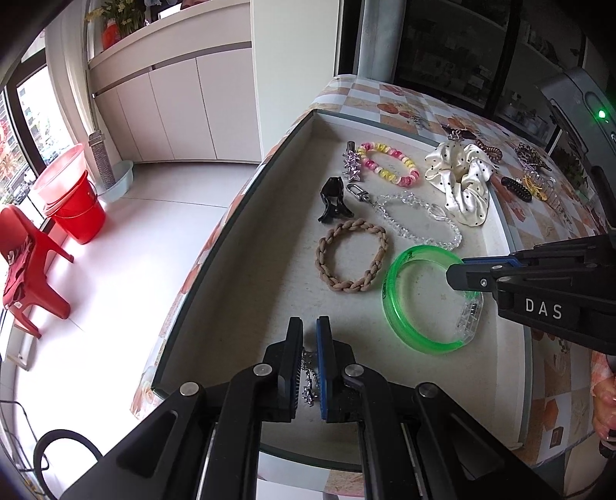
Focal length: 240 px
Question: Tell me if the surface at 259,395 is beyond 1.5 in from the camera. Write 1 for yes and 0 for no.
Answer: 1

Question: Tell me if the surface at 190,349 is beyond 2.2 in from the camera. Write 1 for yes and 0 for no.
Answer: 1

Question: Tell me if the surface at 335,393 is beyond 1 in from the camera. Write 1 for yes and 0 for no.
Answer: 1

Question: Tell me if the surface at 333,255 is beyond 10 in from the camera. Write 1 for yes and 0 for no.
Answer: 0

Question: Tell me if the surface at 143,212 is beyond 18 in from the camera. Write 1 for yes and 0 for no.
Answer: 1

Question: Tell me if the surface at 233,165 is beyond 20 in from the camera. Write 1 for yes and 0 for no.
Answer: 1

